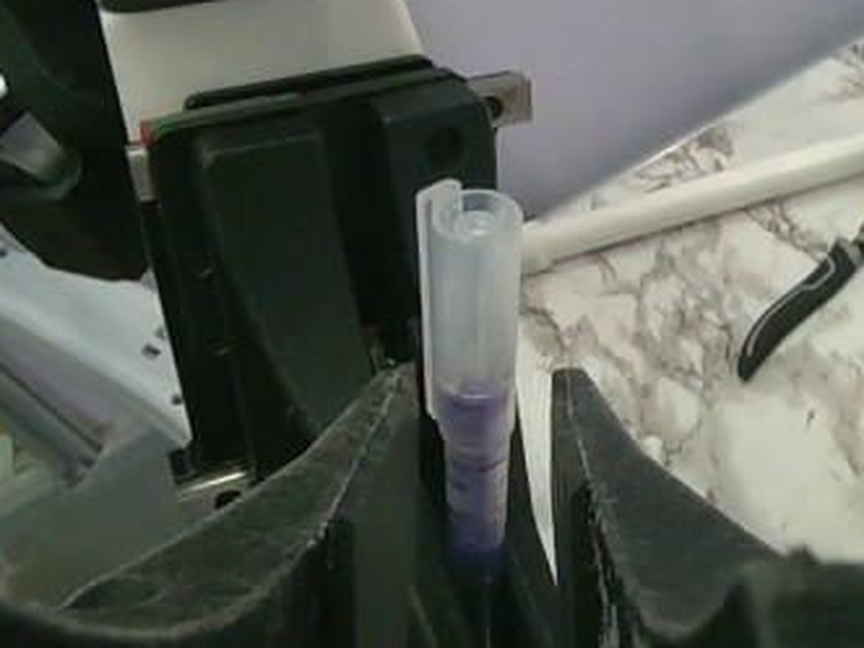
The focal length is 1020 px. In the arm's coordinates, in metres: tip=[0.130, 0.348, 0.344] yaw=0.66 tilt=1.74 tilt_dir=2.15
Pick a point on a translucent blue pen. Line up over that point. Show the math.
Translucent blue pen: at (467, 227)
Where the gripper would land: (483, 393)
Error right in the image ≈ 0.013 m
Error up in the image ≈ -0.003 m
Image right, in the arm's axes = (cos(yaw), sin(yaw)) = (cos(0.66), sin(0.66)) = (0.790, 0.613)
Image up, in the arm's axes = (-sin(yaw), cos(yaw)) = (-0.613, 0.790)
Move = error right × image right + error up × image up = 0.013 × (0.790, 0.613) + (-0.003) × (-0.613, 0.790) = (0.012, 0.006) m
New position = tip + move = (0.130, 0.348) + (0.012, 0.006) = (0.142, 0.354) m
Distance to move = √(0.012² + 0.006²) = 0.013 m
Lined up to begin with (within 0.02 m)? 0.013 < 0.02, so yes
